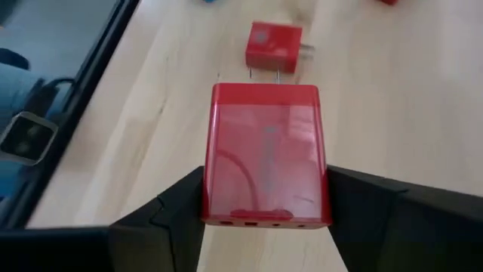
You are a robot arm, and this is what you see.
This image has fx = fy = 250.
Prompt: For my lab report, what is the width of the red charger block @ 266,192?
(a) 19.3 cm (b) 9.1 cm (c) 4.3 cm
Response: c

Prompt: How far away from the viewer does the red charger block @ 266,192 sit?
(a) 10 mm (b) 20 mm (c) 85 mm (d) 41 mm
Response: c

